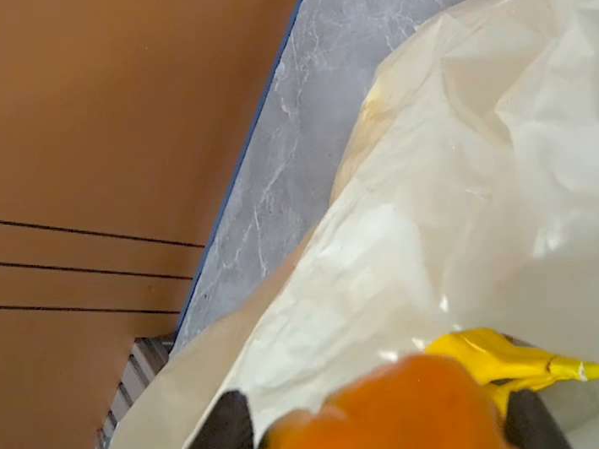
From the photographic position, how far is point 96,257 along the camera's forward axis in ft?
2.018

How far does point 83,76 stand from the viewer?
1.749 ft

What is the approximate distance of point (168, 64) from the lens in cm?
56.7

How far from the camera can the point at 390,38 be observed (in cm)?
43.8

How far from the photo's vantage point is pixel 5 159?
1.745 ft

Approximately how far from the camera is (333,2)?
19.78 inches

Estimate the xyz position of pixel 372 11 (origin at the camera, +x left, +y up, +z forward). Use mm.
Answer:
(-62, 170, 460)

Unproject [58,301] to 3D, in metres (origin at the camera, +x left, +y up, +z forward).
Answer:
(0.221, -0.060, 0.613)

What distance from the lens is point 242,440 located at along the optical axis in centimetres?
8.8

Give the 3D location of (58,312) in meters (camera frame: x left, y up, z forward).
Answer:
(0.222, -0.069, 0.617)

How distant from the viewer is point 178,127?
1.970 feet

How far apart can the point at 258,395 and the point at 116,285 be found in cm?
37.5

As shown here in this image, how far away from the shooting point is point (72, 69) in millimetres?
527
